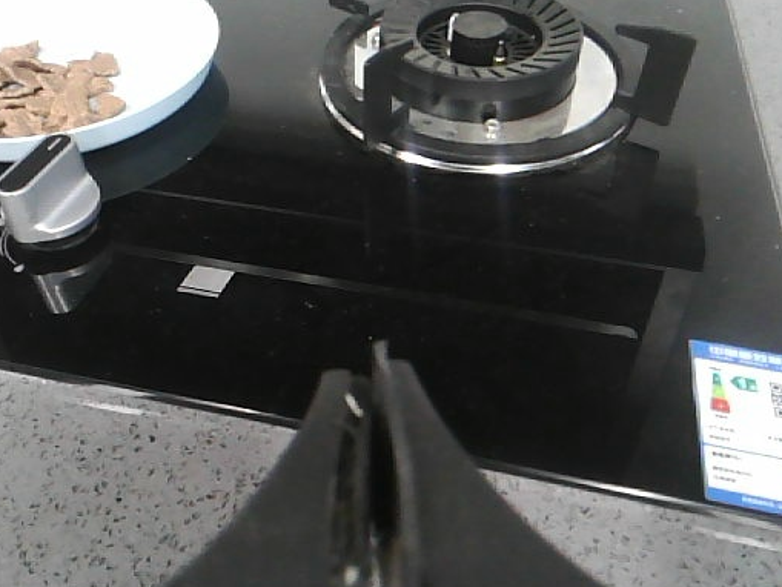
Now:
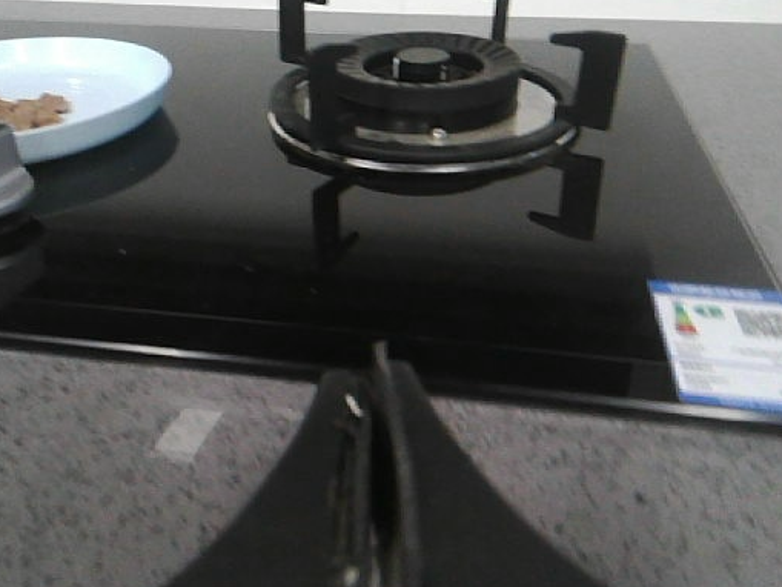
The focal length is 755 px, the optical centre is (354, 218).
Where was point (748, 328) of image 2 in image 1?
[780, 406]
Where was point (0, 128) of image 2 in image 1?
[64, 142]
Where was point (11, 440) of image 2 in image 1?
[112, 496]
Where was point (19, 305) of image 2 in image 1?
[101, 340]
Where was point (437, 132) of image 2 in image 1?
[490, 124]
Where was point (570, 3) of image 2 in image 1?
out of view
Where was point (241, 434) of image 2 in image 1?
hidden
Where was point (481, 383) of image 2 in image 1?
[525, 460]
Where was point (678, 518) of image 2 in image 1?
out of view
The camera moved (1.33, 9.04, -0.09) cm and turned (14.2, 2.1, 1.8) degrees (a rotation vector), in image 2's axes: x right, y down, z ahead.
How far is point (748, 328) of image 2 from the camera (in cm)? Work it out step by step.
Match in image 1: (780, 406)
Lens distortion: small
With the camera's turn undone = (780, 406) rotated by (-14.2, -2.1, -1.8) degrees = (792, 601)
Shift in y = 601 - 328 = 273 px
Pixels from centre = 601 - 218 = 383 px
Depth = (focal length × move down - pixels from centre × move ahead) / shift = (755 × 9.04 - 383 × (-0.09)) / 273 = (6825.2 - (-34.47)) / 273 = 6859.67 / 273 = 25.1 cm
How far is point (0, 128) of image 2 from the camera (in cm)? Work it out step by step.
Match in image 1: (64, 142)
Lens distortion: small
With the camera's turn undone = (64, 142) rotated by (-14.2, -2.1, -1.8) degrees = (30, 340)
Shift in y = 340 - 128 = 212 px
Pixels from centre = 340 - 218 = 122 px
Depth = (focal length × move down - pixels from centre × move ahead) / shift = (755 × 9.04 - 122 × (-0.09)) / 212 = (6825.2 - (-10.98)) / 212 = 6836.18 / 212 = 32.2 cm
